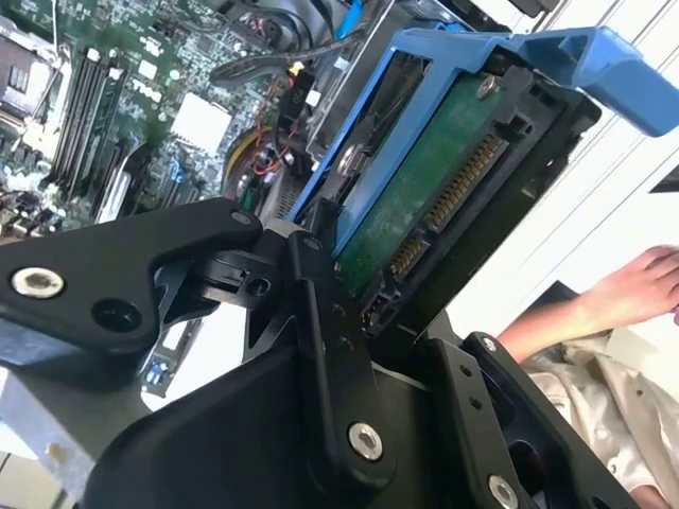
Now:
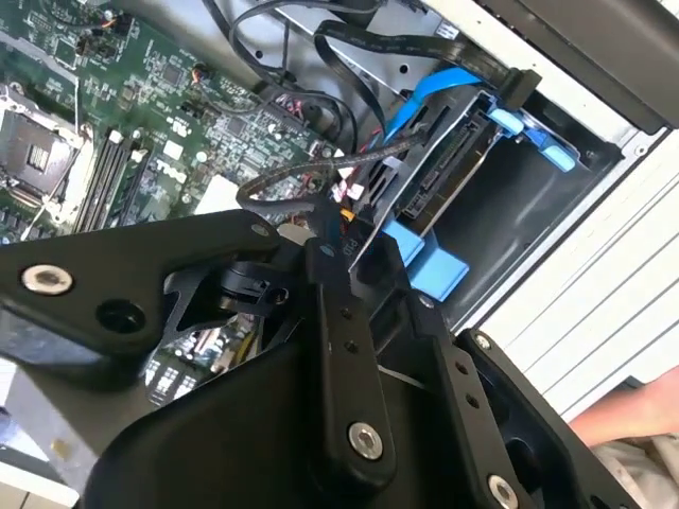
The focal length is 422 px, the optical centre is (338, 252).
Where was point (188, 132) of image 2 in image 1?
[160, 51]
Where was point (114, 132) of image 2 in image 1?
[91, 49]
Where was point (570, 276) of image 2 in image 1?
hidden
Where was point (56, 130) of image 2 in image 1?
[35, 50]
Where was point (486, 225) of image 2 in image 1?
hidden
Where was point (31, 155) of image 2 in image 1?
[11, 76]
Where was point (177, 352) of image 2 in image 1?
hidden
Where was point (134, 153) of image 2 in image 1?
[111, 70]
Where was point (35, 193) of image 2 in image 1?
[18, 114]
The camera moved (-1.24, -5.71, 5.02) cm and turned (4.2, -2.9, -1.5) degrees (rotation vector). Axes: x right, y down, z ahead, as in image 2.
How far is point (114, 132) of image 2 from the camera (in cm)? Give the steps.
Same point in image 1: (91, 49)
Lens distortion: small
With the camera's turn undone = (91, 49) rotated by (-4.2, 2.9, 1.5) degrees = (131, 85)
Disparity in y = 85 - 132 = -47 px
Pixels from centre = 85 - 252 = -167 px
Depth = (focal length × move down - pixels from centre × move ahead) / disparity = (422 × (-5.71) - (-167) × 5.02) / (-47) = (-2409.62 - (-838.34)) / (-47) = -1571.28 / (-47) = 33.4 cm
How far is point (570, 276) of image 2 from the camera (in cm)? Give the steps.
Same point in image 1: hidden, so can't triangulate
Estimated depth ≈ 39.4 cm
